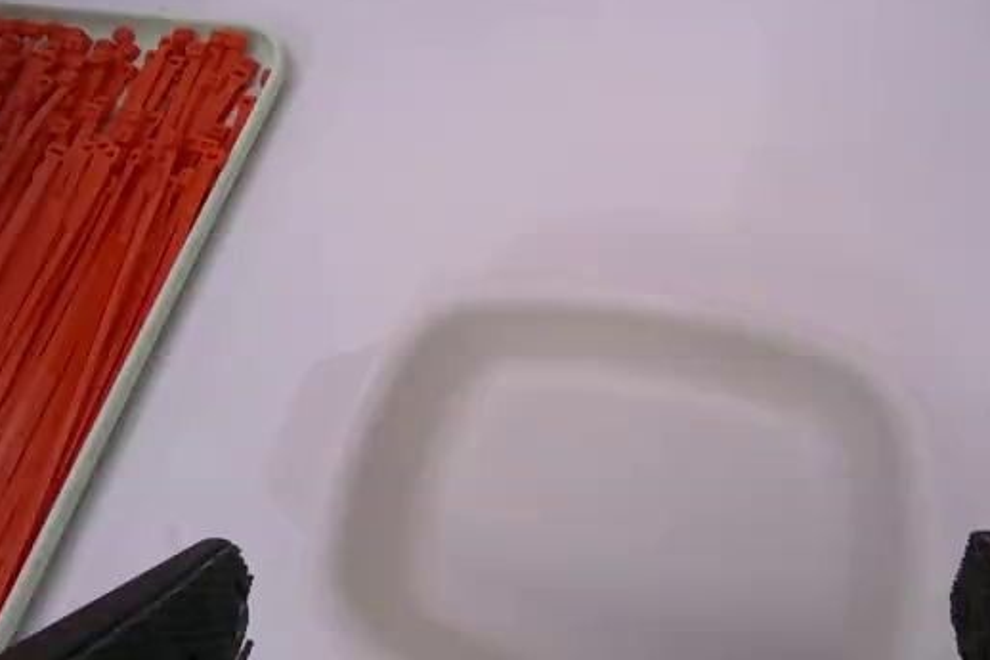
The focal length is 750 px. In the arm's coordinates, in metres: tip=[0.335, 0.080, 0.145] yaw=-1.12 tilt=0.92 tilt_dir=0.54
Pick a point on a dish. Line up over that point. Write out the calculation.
Dish: pixel (618, 496)
Where the gripper would land: (669, 637)
Error right in the picture: about -0.017 m
Error up in the picture: about 0.048 m
Picture right, in the arm's axes = (cos(yaw), sin(yaw)) = (cos(-1.12), sin(-1.12)) = (0.436, -0.900)
Picture up, in the arm's axes = (-sin(yaw), cos(yaw)) = (0.900, 0.436)
Move = error right * picture right + error up * picture up = -0.017 * (0.436, -0.900) + 0.048 * (0.900, 0.436) = (0.036, 0.036) m
Target = tip + move = (0.335, 0.080) + (0.036, 0.036) = (0.371, 0.116) m
Length of the move = sqrt(0.036^2 + 0.036^2) = 0.051 m
Lined up before moving (within 0.02 m)? 0.051 >= 0.02, so no
